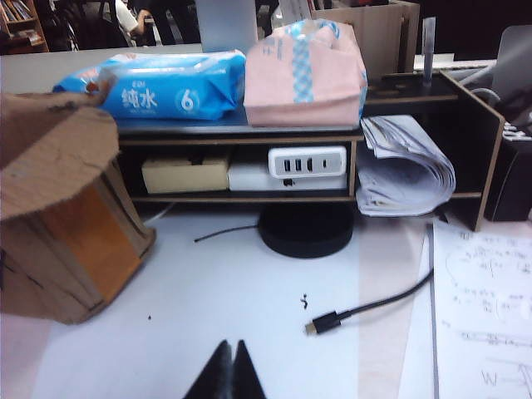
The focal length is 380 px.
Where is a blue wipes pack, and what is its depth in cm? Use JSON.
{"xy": [161, 86], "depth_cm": 37.7}
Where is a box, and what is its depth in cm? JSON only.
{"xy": [200, 170], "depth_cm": 40.8}
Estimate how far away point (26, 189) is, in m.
0.227
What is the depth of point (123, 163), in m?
0.438
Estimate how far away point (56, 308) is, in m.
0.306
